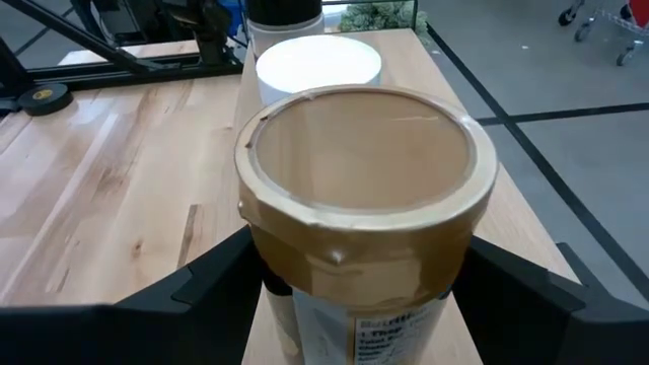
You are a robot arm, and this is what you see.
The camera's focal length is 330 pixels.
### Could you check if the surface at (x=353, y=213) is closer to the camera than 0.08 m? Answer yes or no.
yes

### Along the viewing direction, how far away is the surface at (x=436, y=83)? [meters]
0.308 m

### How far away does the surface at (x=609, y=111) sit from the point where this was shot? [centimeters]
193.9 cm

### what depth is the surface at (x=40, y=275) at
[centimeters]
35.2 cm

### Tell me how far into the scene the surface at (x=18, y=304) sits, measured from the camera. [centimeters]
32.9 cm

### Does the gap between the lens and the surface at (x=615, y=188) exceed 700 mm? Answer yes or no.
yes

